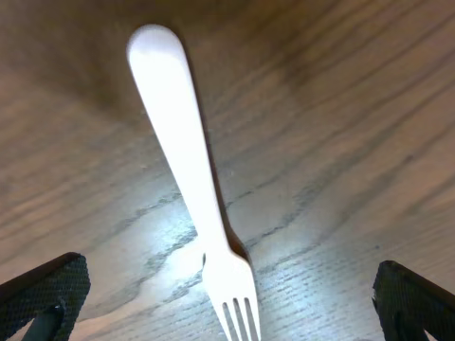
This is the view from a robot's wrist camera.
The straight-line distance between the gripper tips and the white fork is 8.8 cm.
